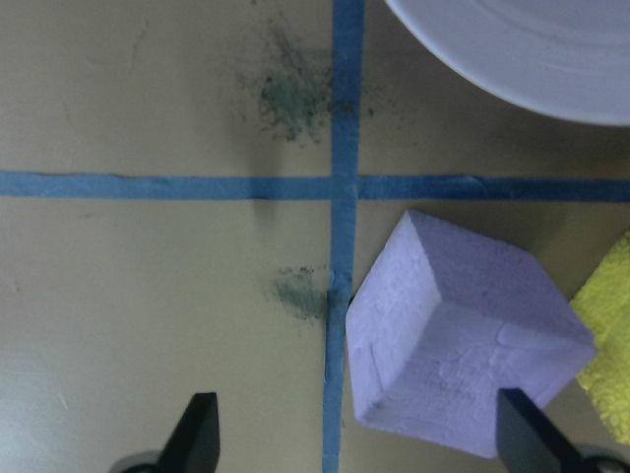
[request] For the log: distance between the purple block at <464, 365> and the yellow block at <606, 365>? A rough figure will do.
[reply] approximately 8 cm
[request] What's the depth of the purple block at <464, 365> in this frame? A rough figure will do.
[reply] approximately 14 cm
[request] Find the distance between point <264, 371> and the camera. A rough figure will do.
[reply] approximately 23 cm
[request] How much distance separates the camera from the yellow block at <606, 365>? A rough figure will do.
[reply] approximately 18 cm
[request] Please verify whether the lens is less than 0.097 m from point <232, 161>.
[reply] no
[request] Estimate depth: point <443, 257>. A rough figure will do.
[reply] approximately 15 cm
